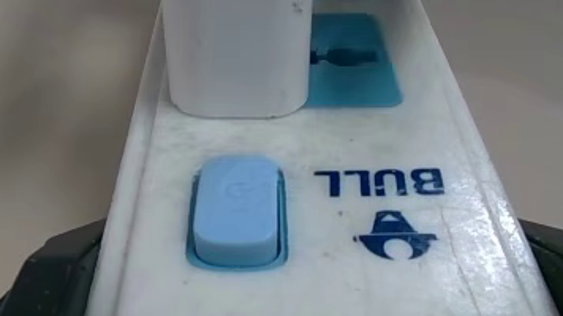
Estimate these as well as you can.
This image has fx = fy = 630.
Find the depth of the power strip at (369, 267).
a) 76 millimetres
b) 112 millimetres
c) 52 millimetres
a)
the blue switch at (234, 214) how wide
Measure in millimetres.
12 millimetres.
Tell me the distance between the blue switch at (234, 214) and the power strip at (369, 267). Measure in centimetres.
1.8 centimetres.
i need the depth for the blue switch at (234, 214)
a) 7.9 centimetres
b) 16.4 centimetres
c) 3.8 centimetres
a)
